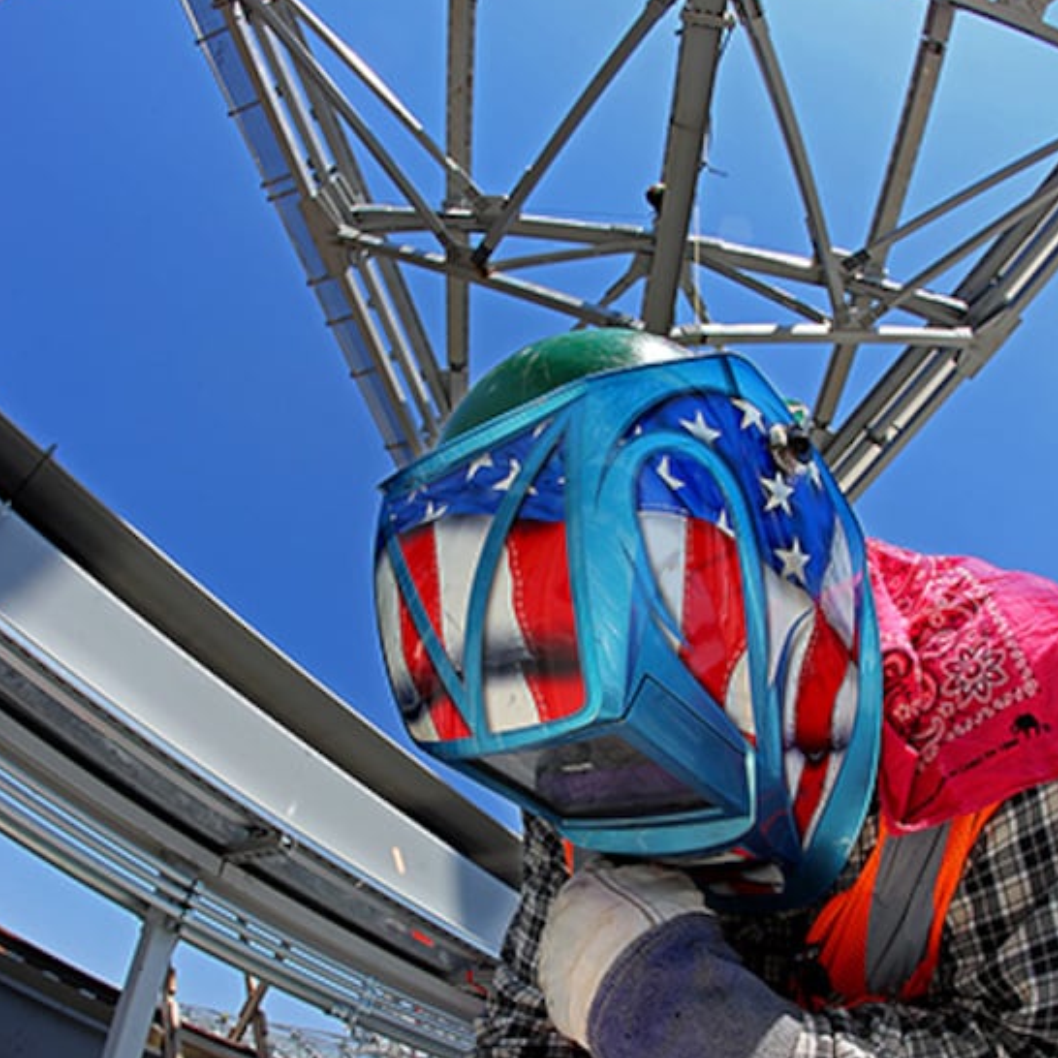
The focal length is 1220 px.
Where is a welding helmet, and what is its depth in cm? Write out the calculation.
Location: (640, 609)
Edges: (473, 388), (834, 876)
Apparent span = √((834 - 473)² + (876 - 388)²) = 607 px
True span ≈ 39.4 cm
Distance = focal length × true span / apparent span = 1220 × 39.4 / 607 = 79.2 cm
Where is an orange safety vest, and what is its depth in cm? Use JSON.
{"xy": [919, 903], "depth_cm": 87.6}
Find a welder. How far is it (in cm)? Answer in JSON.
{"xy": [766, 872], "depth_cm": 85.1}
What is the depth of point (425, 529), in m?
0.813
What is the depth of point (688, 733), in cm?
75.8
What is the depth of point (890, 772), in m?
0.856
